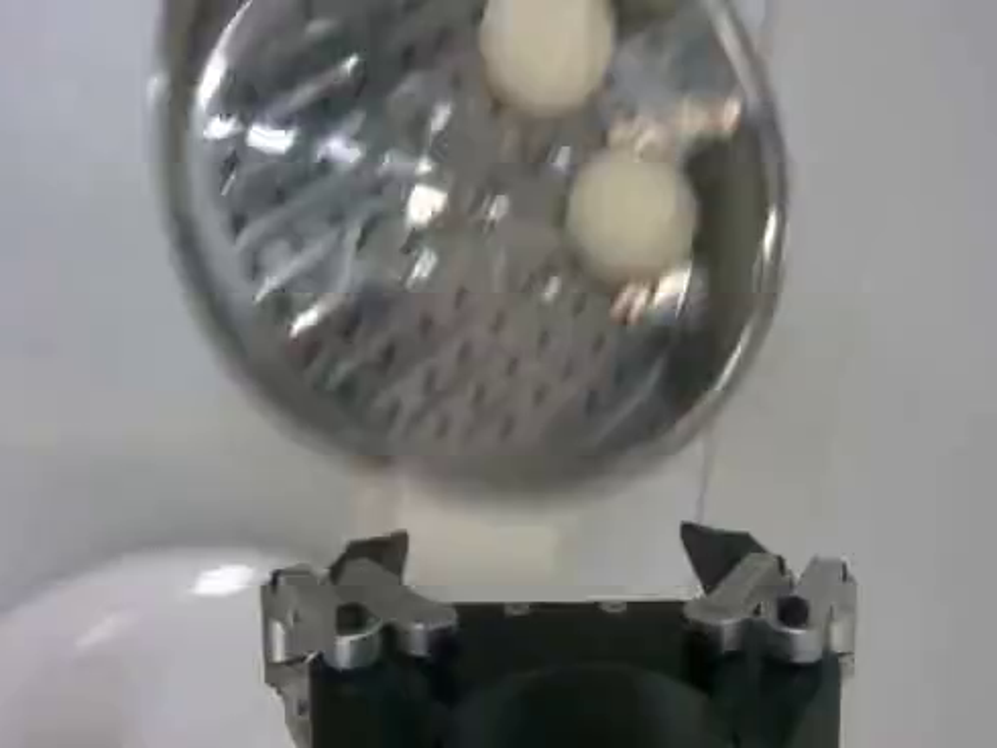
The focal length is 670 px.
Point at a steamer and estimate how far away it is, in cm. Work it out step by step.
Position in the image: (287, 364)
Edge pixels: (178, 247), (780, 247)
Span in pixels = 780 − 178 = 602 px
Actual span ≈ 28.6 cm
Distance from the camera = focal length × actual span ÷ span in pixels = 670 × 28.6 ÷ 602 = 31.8 cm
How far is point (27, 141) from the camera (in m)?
0.40
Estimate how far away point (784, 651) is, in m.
0.13
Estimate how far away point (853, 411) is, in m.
0.57
